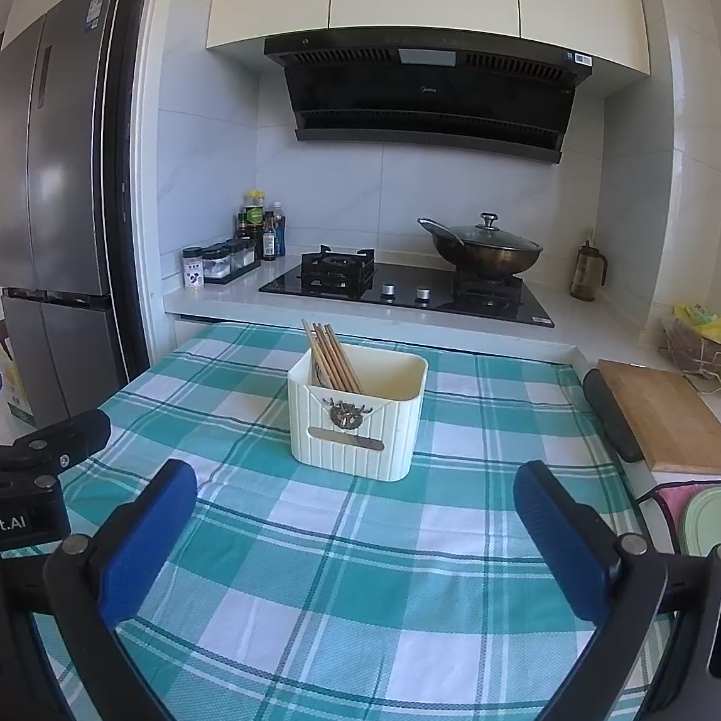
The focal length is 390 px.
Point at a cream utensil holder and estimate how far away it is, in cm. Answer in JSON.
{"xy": [365, 435], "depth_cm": 44.2}
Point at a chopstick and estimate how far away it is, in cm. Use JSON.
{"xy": [333, 370], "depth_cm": 51.9}
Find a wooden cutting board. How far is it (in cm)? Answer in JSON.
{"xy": [679, 433], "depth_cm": 40.8}
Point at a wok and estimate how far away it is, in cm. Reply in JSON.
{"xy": [483, 248], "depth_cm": 87.2}
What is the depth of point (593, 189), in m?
1.061
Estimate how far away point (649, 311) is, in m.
0.741
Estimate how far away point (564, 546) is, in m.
0.076
